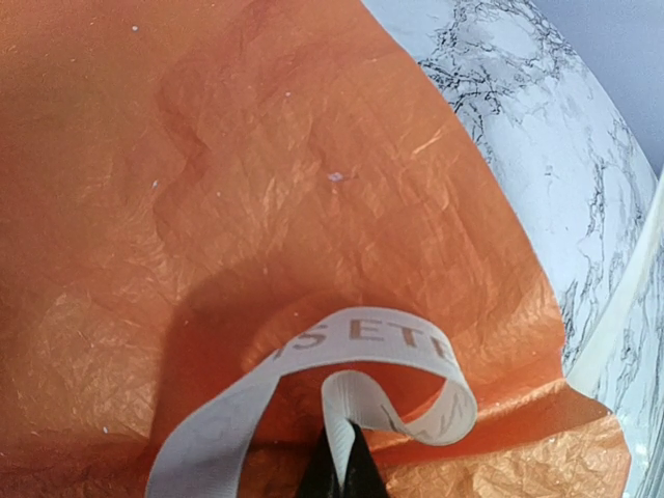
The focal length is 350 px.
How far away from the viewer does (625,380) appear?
0.18 metres

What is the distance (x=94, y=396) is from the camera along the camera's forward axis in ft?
0.21

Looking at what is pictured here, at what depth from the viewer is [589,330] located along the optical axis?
16.6 centimetres

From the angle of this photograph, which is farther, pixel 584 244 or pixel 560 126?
pixel 560 126

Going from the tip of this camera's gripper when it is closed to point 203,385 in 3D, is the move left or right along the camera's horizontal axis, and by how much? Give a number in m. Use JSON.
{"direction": "left", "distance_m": 0.034}

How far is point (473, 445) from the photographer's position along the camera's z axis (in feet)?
0.29

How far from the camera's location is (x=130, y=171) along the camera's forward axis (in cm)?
7.7

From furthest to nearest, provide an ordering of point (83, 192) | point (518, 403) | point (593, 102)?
point (593, 102)
point (518, 403)
point (83, 192)

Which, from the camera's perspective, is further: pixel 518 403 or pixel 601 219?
pixel 601 219

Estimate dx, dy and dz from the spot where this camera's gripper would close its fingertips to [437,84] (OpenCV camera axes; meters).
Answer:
(0.049, -0.140, 0.066)

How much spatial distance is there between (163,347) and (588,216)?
24.4cm

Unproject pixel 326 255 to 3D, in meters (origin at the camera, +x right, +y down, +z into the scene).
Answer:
(-0.003, 0.000, 0.087)

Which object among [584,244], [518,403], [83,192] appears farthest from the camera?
[584,244]

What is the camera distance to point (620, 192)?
0.23 metres

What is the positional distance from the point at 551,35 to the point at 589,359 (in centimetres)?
31.3

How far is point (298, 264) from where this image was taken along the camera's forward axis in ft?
0.28

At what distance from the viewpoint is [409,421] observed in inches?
3.36

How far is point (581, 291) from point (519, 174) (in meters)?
0.08

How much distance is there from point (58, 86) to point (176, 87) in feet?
0.12

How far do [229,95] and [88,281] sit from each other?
60 mm

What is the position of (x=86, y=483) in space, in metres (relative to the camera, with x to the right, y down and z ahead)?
(-0.061, 0.055, 0.057)

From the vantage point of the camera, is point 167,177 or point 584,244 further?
point 584,244

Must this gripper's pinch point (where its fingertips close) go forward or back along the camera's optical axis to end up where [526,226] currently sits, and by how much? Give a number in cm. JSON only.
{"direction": "forward", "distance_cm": 6.5}

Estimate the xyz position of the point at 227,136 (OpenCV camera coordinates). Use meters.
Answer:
(-0.028, -0.031, 0.083)

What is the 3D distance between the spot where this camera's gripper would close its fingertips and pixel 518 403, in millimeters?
57

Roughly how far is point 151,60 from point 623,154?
0.39 m

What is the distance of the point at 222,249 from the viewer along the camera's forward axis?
8.2 cm
